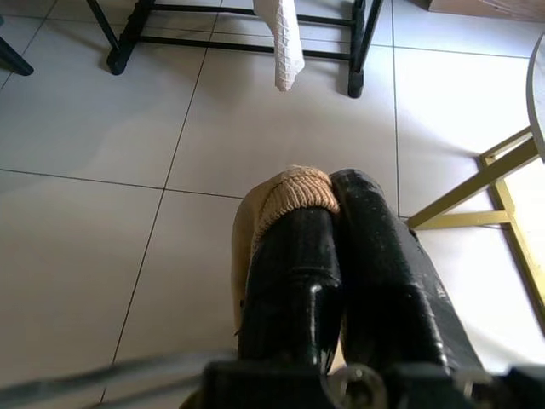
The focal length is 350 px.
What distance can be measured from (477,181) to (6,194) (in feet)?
3.370

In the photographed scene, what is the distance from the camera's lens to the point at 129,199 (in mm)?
795

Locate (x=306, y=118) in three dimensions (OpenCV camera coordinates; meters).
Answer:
(0.091, -0.209, 0.877)

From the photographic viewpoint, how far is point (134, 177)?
816 millimetres

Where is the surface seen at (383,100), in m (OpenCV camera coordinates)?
(0.298, -0.264, 0.903)

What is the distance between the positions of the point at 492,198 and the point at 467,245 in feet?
0.464

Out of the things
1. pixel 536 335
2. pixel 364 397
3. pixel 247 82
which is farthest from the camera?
pixel 247 82

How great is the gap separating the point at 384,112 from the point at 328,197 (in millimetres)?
893

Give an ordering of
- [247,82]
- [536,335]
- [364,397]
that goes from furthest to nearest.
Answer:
1. [247,82]
2. [536,335]
3. [364,397]

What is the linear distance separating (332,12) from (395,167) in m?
0.572

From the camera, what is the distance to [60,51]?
1006 millimetres

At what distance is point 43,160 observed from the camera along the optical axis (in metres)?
0.847

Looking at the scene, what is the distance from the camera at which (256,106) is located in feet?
2.925

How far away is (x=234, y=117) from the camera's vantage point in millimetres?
880

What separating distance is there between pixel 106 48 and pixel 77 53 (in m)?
0.085

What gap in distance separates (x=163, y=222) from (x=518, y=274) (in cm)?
78.8

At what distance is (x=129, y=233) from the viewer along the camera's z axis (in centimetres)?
77.4

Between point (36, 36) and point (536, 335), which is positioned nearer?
point (536, 335)

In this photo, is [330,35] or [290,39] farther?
[330,35]

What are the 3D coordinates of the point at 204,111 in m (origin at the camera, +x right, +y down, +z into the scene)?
(-0.175, -0.232, 0.889)

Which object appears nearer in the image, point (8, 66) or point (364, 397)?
point (364, 397)

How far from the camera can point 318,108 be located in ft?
2.922

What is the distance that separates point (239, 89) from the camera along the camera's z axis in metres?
0.917
